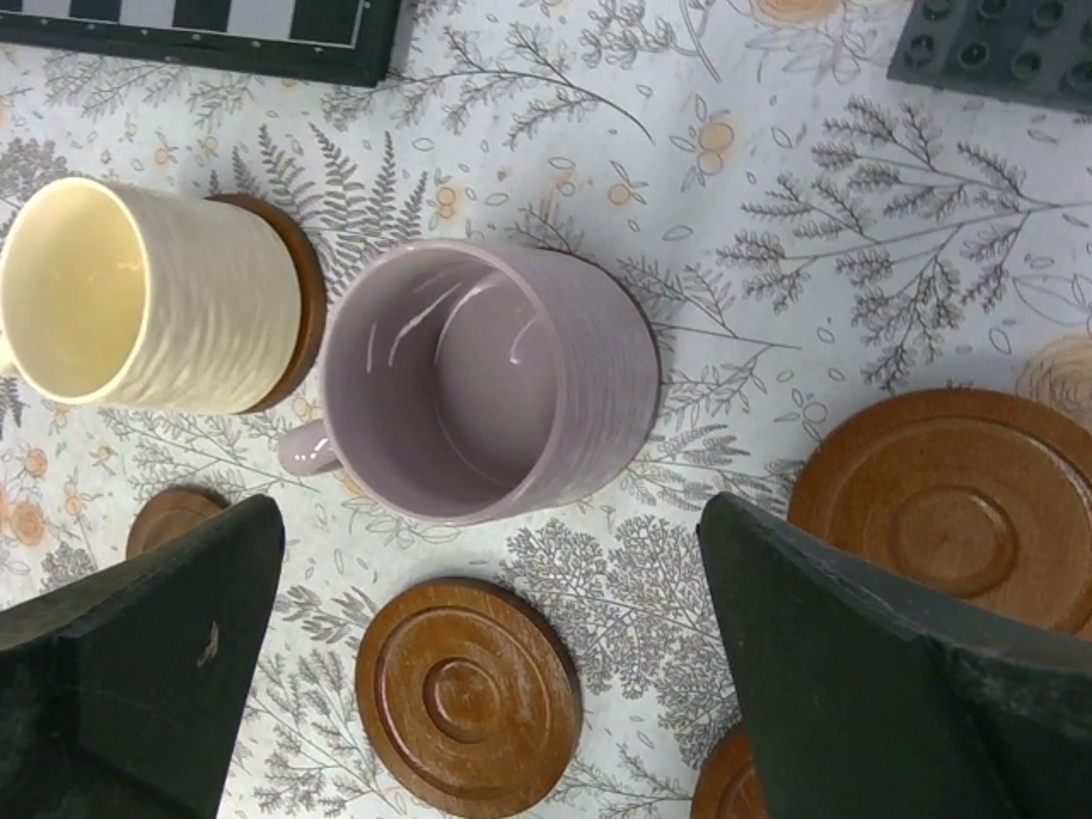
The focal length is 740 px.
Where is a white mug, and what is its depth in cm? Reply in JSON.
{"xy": [149, 294], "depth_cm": 27.3}
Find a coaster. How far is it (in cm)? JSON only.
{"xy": [470, 707], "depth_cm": 33.8}
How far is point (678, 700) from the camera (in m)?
0.307
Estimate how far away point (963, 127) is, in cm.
25.6
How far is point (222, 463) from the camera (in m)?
0.389
